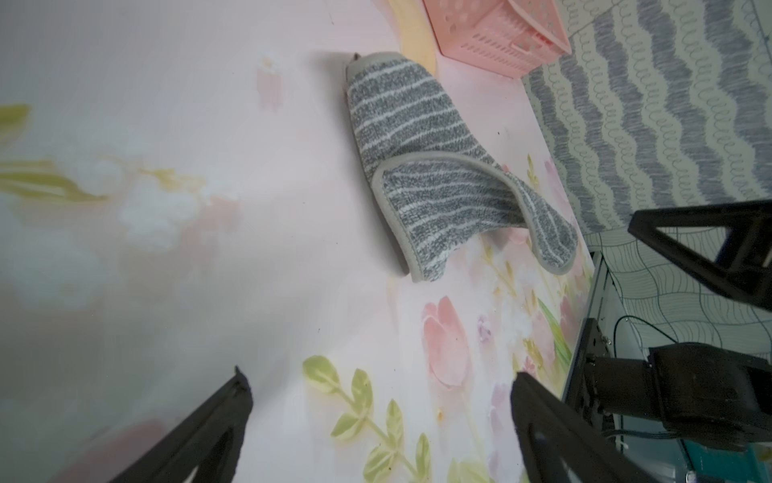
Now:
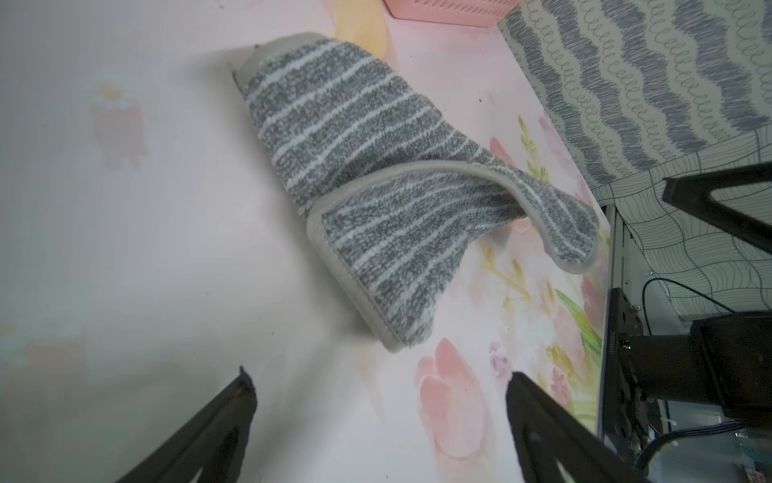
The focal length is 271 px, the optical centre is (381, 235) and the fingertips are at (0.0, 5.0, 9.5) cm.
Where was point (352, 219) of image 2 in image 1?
[402, 182]
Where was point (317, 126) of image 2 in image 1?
[391, 113]
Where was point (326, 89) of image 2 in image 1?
[401, 91]
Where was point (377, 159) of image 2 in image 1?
[421, 149]
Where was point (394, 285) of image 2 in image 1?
[424, 230]
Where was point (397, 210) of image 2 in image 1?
[430, 187]
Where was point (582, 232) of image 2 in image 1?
[563, 244]
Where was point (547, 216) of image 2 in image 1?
[537, 222]
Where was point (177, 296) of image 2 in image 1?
[288, 198]
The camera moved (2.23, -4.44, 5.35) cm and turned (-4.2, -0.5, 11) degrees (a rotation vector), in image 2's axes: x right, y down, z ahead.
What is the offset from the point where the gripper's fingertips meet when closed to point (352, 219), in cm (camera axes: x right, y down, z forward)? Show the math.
Match in image 1: (402, 182)
Lens distortion: small
Without the rotation = (402, 182) rotated by (4.2, 0.5, -11) degrees = (392, 158)
Disparity in y = 158 - 219 = -61 px
Pixels from centre = 158 - 235 = -77 px
Depth = (focal length * move down - pixels from centre * move ahead) / disparity = (271 * (-4.44) - (-77) * 5.35) / (-61) = (-1203.24 - (-411.95)) / (-61) = -791.29 / (-61) = 13.0 cm
Right of the camera = (x - centre x) * depth / focal length = (352 - 381) * 13.0 / 271 = -1.4 cm
Down from the camera = (y - centre y) * depth / focal length = (219 - 235) * 13.0 / 271 = -0.8 cm
From the fingertips = (right, down, depth) - fingertips = (-1.4, -0.8, 13.0) - (0.0, 5.0, 9.5) = (-1.4, -5.8, 3.5) cm
If I closed now, would that point be between the fingertips? no
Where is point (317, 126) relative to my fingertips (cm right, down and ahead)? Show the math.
Match in image 1: (391, 113)
Lens distortion: small
Without the rotation = (391, 113) rotated by (4.2, 0.5, -11) degrees = (367, 88)
Disparity in x = 367 - 317 = 50 px
Pixels from centre = 367 - 381 = -14 px
Depth = (focal length * move right - pixels from centre * move ahead) / disparity = (271 * 2.23 - (-14) * 5.35) / 50 = (604.33 - (-74.9)) / 50 = 679.23 / 50 = 13.6 cm
Right of the camera: about -3.2 cm
Down from the camera: about -5.1 cm
From the fingertips = (right, down, depth) - fingertips = (-3.2, -5.1, 13.6) - (0.0, 5.0, 9.5) = (-3.2, -10.1, 4.1) cm
If I closed now, would that point be between the fingertips? no
